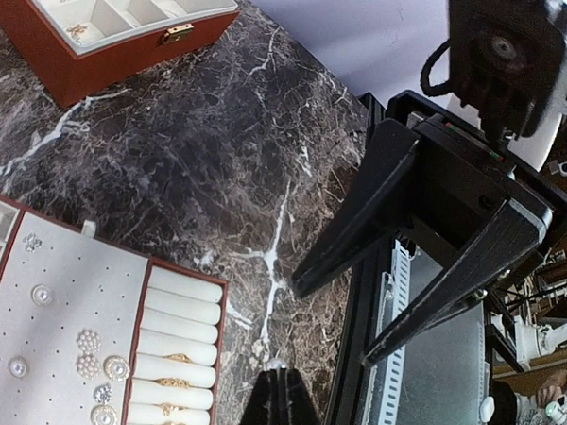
**how far past the gold clasp at (x=176, y=34) is the spot at pixel (x=363, y=115), depth-wise**
31.9 cm farther.

**If I'm looking through this camera, how far away is the white perforated rail at (x=398, y=360)?**
Maybe 36.9 cm.

**How far does the camera sit from the spot at pixel (x=382, y=195)?**
It's roughly 12.0 cm from the lens.

**What's the range from the camera to the spot at pixel (x=178, y=95)?**
Close to 30.0 cm.

